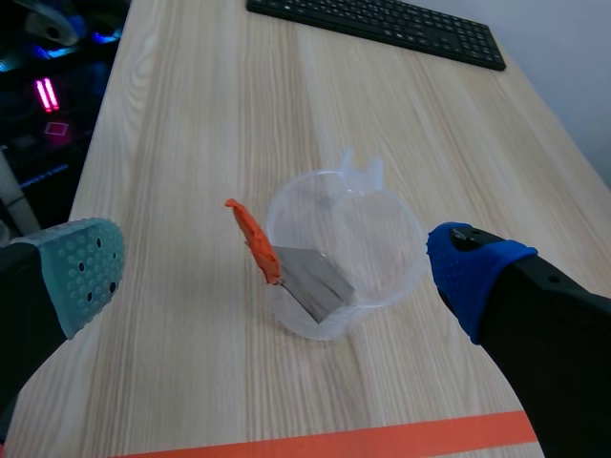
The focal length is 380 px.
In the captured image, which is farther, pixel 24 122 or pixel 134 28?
pixel 24 122

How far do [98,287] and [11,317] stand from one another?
0.024 m

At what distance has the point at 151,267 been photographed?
0.263 meters

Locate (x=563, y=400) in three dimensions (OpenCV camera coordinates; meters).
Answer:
(0.047, 0.032, 0.069)

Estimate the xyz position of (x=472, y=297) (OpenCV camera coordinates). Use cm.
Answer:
(4.1, 1.8, 9.4)

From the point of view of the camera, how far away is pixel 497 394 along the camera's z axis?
0.911 ft

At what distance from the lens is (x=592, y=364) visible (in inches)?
2.47

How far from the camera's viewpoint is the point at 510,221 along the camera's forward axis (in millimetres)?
394

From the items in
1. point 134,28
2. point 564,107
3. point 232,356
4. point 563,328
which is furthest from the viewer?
point 564,107

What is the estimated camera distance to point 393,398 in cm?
25.6

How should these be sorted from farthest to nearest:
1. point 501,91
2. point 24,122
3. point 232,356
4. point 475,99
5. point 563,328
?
1. point 24,122
2. point 501,91
3. point 475,99
4. point 232,356
5. point 563,328

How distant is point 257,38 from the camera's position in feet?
1.524

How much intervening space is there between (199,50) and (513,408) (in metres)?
0.459

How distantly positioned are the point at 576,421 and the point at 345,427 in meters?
0.196

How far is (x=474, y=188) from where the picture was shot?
0.411m

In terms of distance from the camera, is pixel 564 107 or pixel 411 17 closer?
pixel 411 17

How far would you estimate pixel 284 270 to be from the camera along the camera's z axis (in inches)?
7.83

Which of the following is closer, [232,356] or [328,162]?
[232,356]

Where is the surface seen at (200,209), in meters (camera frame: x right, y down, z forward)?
(-0.089, -0.014, 0.301)

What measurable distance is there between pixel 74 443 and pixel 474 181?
41.6cm

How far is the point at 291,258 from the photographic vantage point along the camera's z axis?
20.4 centimetres

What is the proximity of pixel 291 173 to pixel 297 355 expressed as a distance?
6.63 inches

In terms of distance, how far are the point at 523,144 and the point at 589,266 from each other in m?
0.184
